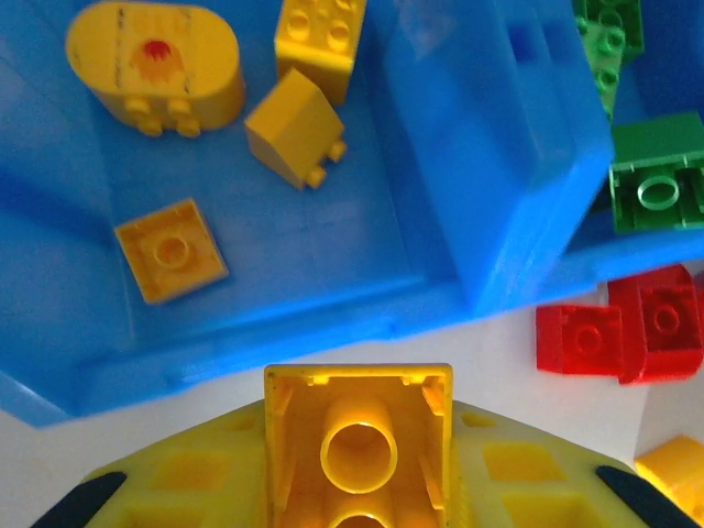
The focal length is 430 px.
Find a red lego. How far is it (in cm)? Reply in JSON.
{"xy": [580, 341], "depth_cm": 19.4}
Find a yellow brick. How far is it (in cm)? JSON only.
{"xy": [319, 32], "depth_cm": 17.1}
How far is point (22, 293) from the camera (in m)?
0.116
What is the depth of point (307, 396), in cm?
8.0
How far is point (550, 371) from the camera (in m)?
0.198
